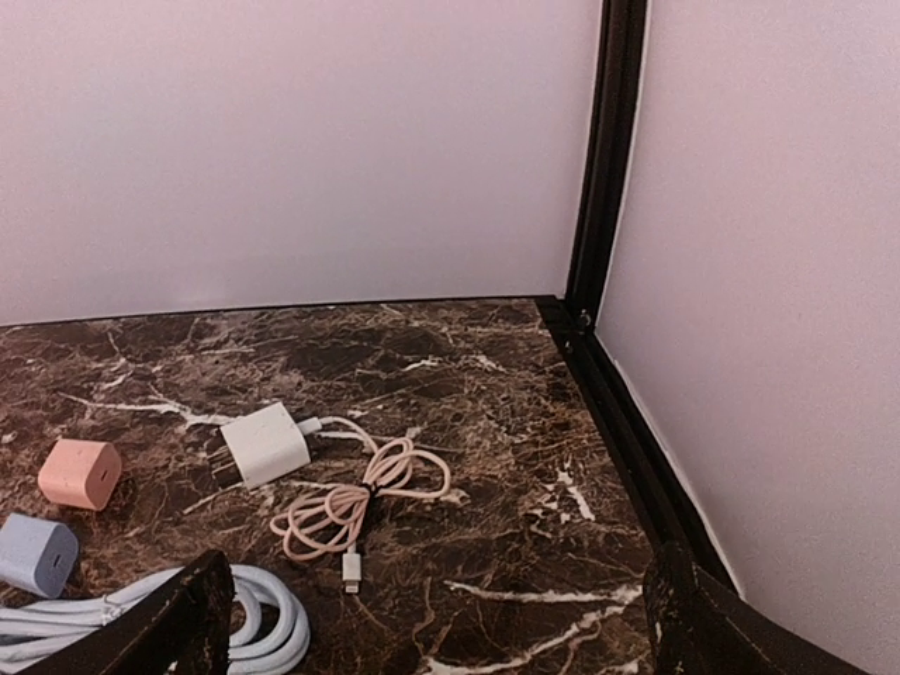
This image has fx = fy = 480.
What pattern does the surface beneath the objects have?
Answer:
dark brown marble with pale veins
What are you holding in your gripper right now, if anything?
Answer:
I am not holding anything; my gripper is open and empty.
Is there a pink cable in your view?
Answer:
yes, there is
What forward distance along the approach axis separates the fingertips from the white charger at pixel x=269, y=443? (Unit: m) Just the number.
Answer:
0.145
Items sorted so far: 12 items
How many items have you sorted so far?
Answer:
12 items
